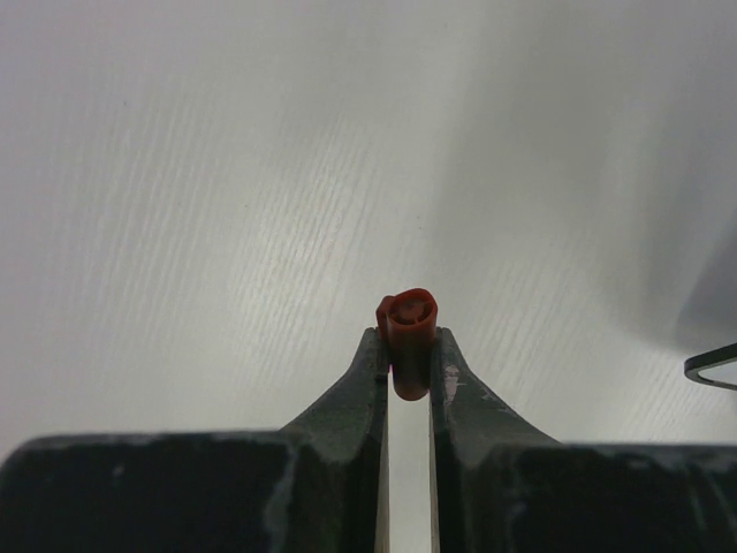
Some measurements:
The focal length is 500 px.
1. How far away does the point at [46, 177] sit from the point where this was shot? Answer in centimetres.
Maybe 24 cm.
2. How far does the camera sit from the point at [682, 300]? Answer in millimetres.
Roughly 232 mm.
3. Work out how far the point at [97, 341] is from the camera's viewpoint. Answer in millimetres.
The camera is 262 mm from the point at [97, 341].
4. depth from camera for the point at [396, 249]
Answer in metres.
It's about 0.24 m away.
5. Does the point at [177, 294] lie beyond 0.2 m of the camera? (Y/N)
Y.
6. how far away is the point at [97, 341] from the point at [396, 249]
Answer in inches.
That's roughly 6 in.
